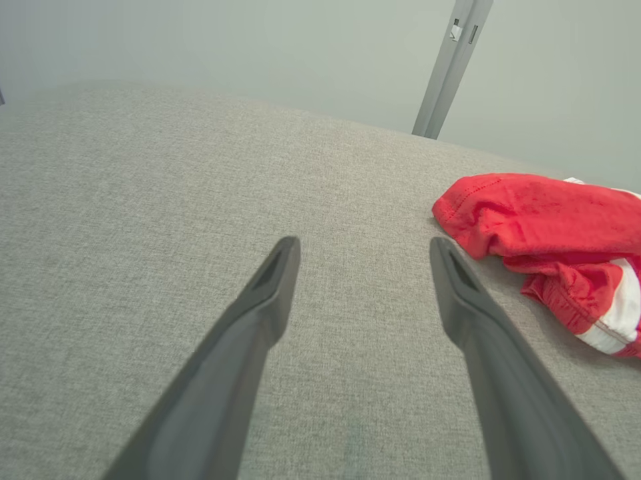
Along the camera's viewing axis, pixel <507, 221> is 22.3cm out.
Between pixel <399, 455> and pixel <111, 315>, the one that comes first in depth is pixel <399, 455>.
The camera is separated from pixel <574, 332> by 18.8cm.
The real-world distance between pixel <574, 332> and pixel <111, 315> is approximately 27.0cm.
